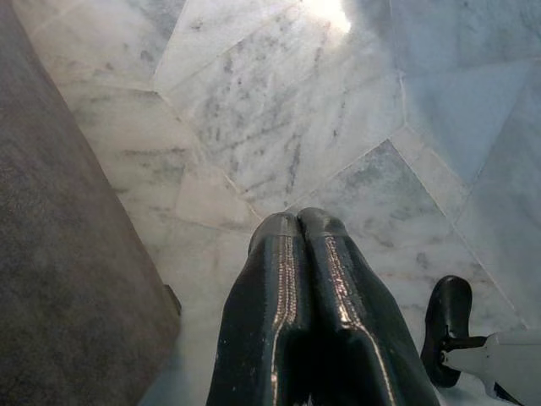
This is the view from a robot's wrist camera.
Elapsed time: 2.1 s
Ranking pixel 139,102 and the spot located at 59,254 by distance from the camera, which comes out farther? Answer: pixel 139,102
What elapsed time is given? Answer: 2.1 s
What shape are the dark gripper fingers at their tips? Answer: The gripper fingers have rounded tips.
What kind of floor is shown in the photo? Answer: It is a pale, marble-like floor with grey veining and straight seams.
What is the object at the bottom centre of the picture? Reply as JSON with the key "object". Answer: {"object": "black gripper fingers"}
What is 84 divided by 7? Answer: 84 divided by 7 is 12.
